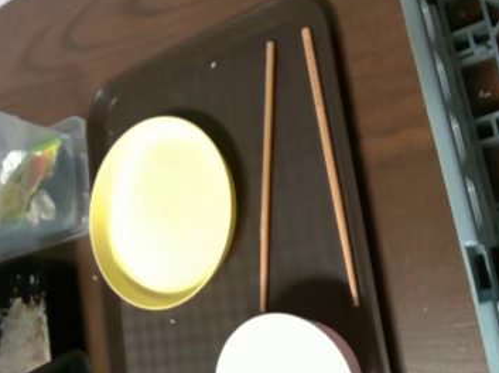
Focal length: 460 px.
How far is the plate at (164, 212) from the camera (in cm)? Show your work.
Real size ≈ 18.7 cm
Edge pixels: (163, 116), (163, 310)
Size in pixels = 310 − 116 = 194 px
Depth = focal length × real size ÷ size in pixels = 460 × 18.7 ÷ 194 = 44.3 cm
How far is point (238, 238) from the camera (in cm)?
41.9
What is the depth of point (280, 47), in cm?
41.1
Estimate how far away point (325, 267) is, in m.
0.378
